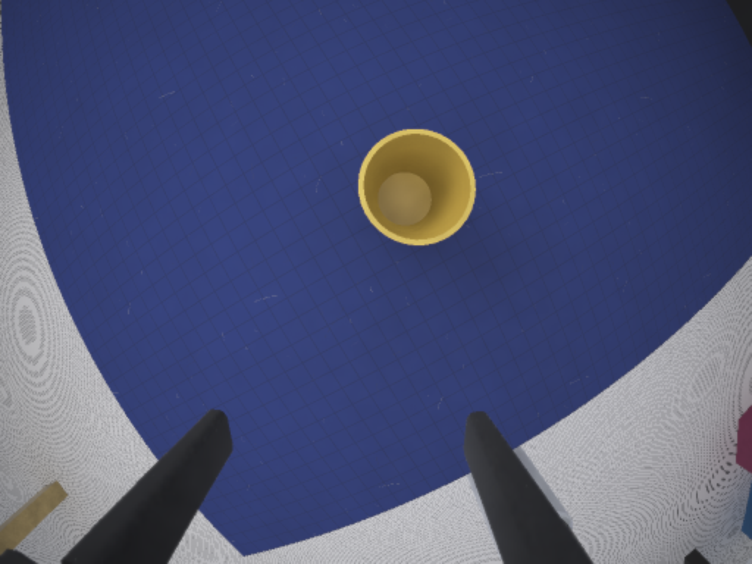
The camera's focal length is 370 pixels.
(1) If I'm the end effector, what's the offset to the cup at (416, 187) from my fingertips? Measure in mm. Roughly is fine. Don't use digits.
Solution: right forty millimetres, up eighty-nine millimetres, forward one hundred eighty-seven millimetres
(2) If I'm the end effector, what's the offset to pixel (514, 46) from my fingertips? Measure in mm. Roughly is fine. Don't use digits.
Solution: right one hundred thirty millimetres, up two hundred twenty-three millimetres, forward one hundred ninety-seven millimetres
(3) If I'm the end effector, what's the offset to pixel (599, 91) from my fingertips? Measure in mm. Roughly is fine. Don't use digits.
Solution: right two hundred seventeen millimetres, up one hundred ninety-three millimetres, forward one hundred ninety-nine millimetres
